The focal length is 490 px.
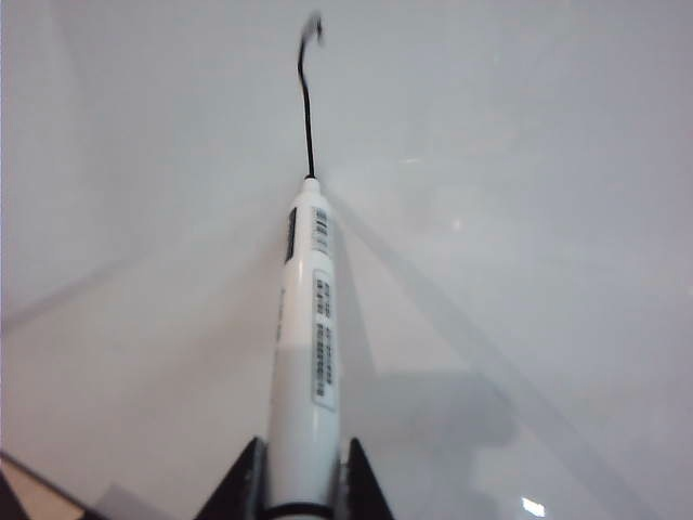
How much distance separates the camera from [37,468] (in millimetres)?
520

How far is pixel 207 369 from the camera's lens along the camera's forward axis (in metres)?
0.310

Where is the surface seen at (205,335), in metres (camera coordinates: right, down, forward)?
(-0.089, 0.046, 0.298)

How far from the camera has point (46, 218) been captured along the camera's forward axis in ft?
1.033

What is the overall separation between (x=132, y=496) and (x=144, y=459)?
82 mm

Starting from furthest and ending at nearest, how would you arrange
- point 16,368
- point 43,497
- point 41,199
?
point 43,497 → point 16,368 → point 41,199

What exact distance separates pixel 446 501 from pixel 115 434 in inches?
11.29

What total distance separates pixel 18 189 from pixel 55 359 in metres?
0.149

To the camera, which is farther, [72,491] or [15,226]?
[72,491]

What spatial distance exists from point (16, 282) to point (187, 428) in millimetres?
167

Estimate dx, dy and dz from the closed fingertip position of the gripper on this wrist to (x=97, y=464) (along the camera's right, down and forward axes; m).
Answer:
(-0.225, 0.152, 0.359)

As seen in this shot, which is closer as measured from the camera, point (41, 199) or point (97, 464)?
point (41, 199)

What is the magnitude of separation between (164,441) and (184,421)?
0.144 ft

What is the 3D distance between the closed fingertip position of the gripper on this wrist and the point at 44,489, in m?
0.617

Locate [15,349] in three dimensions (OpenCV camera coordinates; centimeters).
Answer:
(-28.8, 7.8, 42.2)

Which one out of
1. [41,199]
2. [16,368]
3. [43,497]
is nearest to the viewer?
[41,199]

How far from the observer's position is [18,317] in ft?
1.281

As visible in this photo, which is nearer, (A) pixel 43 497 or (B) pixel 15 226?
(B) pixel 15 226

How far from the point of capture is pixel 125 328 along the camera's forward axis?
330mm

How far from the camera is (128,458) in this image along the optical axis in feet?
1.372

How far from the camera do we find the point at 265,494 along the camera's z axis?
0.086 meters

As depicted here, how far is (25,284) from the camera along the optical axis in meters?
0.359

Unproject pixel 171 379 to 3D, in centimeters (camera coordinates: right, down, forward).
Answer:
(-12.1, 8.1, 33.0)

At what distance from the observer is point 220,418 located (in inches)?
12.82

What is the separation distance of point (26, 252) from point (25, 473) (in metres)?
0.377

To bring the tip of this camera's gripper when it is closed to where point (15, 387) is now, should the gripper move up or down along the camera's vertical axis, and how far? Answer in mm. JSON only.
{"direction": "down", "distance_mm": 82}
